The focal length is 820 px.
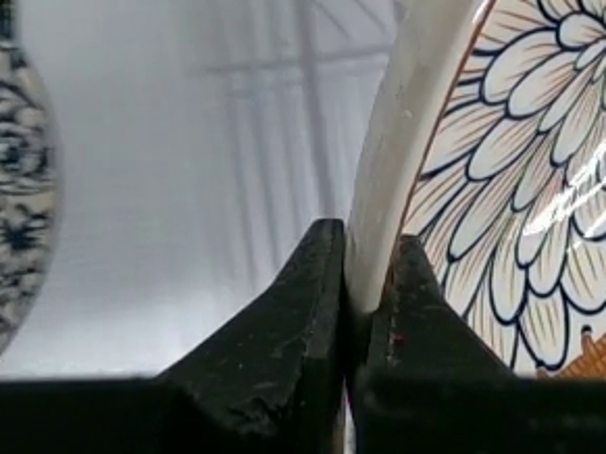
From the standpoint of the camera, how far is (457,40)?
0.092 meters

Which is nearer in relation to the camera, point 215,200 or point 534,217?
point 534,217

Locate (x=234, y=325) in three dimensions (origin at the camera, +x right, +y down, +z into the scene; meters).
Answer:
(-0.008, 0.011, 0.099)

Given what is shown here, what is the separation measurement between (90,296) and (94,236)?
0.031m

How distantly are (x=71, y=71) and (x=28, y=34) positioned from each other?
28 mm

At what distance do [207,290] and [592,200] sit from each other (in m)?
0.304

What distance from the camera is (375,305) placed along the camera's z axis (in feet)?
0.340

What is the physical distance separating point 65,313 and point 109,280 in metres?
0.027

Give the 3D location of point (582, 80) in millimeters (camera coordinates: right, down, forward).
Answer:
(63, -33, 178)

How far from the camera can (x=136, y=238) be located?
1.478 feet

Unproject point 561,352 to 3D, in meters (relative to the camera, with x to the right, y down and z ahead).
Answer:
(0.072, 0.035, 0.224)

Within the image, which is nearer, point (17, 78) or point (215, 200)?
point (17, 78)

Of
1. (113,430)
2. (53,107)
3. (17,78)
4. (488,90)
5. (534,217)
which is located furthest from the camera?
(53,107)

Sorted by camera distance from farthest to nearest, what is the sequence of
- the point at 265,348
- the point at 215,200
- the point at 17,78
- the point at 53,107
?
the point at 215,200 → the point at 53,107 → the point at 17,78 → the point at 265,348

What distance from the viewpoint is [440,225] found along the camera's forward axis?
0.562 feet

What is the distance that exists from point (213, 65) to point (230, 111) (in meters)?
0.028

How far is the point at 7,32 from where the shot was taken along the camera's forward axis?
1.180 ft

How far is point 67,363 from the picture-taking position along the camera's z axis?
43.3 centimetres

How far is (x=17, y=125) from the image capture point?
0.368 metres

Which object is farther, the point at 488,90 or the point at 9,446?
the point at 488,90

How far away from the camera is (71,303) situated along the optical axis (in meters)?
0.431

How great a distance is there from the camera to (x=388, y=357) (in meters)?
0.086
